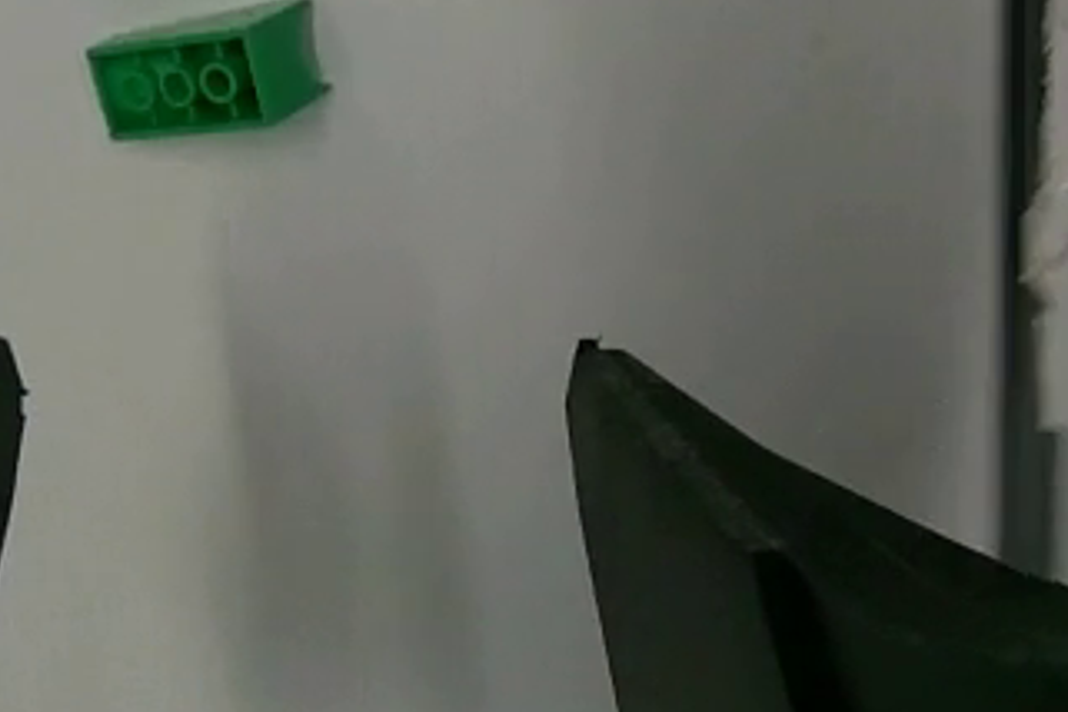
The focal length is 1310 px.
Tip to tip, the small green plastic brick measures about 3.5 centimetres.
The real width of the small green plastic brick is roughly 1.8 centimetres.
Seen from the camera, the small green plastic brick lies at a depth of 20.0 centimetres.
